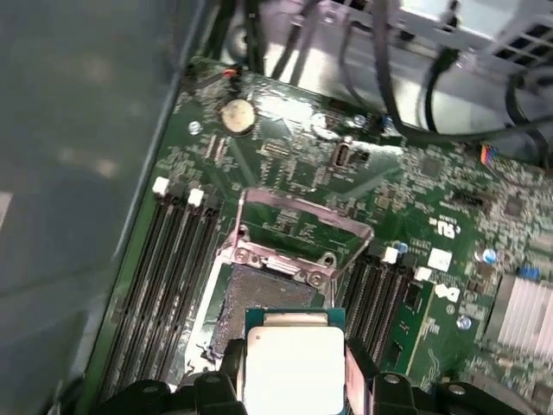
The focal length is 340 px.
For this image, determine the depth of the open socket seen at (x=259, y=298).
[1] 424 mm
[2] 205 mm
[2]

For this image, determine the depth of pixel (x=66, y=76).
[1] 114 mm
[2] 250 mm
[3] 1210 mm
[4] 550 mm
[1]

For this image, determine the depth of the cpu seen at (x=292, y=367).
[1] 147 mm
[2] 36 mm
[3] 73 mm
[1]

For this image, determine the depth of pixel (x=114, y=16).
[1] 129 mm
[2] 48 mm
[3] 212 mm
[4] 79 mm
[1]

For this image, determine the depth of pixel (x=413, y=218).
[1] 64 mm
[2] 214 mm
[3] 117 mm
[2]

